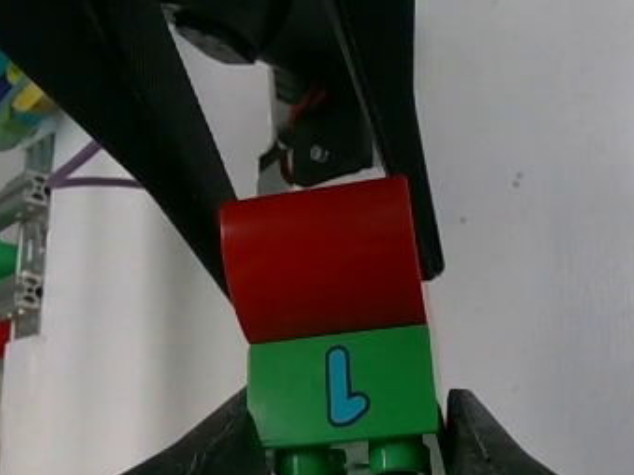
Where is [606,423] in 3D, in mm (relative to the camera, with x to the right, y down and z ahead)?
(139, 89, 334)

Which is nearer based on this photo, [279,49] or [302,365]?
[302,365]

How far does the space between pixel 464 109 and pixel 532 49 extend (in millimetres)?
52

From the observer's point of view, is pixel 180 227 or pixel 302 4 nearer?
pixel 180 227

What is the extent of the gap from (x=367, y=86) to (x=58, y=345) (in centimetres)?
74.1

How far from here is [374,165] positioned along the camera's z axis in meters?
0.481

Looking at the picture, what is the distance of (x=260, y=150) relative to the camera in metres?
0.601

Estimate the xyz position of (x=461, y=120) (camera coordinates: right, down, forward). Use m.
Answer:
(0.087, -0.070, 0.446)

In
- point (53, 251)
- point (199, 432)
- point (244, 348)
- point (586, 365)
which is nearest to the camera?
point (199, 432)

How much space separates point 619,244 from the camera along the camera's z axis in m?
0.351

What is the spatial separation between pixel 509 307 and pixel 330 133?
0.632 ft

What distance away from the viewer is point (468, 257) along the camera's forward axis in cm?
41.8

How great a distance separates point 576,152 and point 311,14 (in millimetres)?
201

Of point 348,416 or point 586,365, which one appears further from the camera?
point 586,365

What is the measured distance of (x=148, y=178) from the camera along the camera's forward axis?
0.124m

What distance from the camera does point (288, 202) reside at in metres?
0.124

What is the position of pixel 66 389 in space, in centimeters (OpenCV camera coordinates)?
(-25.3, 15.6, 75.8)

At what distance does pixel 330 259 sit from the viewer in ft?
0.396

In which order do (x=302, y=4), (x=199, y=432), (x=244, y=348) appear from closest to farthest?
(x=199, y=432), (x=302, y=4), (x=244, y=348)

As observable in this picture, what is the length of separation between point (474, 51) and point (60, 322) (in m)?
0.544

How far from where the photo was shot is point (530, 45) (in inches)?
16.53

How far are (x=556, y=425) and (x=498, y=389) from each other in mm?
40

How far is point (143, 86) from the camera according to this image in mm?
117
